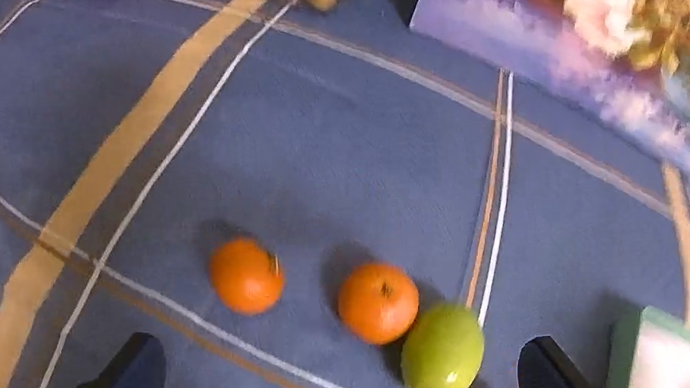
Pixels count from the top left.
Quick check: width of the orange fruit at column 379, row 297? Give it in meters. Roughly 0.037 m.
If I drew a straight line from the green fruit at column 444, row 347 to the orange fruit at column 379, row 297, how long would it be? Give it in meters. Roughly 0.037 m.
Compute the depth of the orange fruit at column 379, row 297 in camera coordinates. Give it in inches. Roughly 7.4 in.
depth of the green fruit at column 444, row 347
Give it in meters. Roughly 0.178 m.
